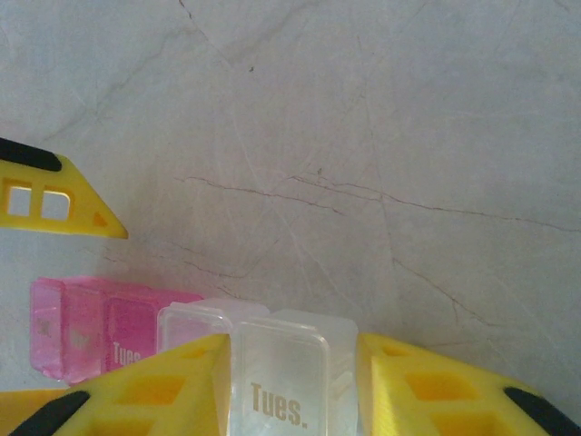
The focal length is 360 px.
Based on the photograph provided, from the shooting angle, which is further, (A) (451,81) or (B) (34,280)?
(B) (34,280)

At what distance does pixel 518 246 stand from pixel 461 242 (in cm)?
1.2

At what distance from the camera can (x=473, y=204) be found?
86 mm

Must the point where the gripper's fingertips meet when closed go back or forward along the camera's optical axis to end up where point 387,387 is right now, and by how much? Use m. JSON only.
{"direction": "back", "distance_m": 0.027}

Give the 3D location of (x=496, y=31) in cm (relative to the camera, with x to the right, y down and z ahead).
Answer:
(5.0, -4.5, 8.4)

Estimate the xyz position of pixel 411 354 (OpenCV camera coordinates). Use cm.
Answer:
(2.7, 2.9, 7.6)

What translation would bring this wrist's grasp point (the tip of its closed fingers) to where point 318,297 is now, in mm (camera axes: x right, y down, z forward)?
(8, -12, 14)

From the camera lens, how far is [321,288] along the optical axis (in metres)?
0.11

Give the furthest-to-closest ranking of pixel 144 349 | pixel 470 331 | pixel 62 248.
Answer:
pixel 62 248 → pixel 144 349 → pixel 470 331

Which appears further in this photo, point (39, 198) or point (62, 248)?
point (62, 248)

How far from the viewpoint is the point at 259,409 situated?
8.9 cm

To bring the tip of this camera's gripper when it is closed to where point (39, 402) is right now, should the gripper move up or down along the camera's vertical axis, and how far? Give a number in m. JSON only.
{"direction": "down", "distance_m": 0.031}

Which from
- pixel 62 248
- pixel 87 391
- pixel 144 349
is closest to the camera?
pixel 87 391

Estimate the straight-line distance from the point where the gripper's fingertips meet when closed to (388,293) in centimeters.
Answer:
3.0

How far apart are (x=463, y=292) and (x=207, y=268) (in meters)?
0.09

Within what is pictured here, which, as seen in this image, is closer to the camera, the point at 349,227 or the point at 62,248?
the point at 349,227

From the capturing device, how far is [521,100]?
0.08 metres

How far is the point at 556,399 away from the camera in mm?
76

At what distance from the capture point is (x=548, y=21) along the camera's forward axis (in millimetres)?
79

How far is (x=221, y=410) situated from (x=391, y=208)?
6.5 cm

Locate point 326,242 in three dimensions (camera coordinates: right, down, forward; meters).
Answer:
(0.012, 0.007, 0.106)

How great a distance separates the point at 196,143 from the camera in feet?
0.45

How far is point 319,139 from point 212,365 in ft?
0.23

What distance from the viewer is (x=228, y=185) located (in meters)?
0.13

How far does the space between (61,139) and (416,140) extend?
0.18 m

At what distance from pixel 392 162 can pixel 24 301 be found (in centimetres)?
22.2

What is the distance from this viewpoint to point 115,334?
0.12m
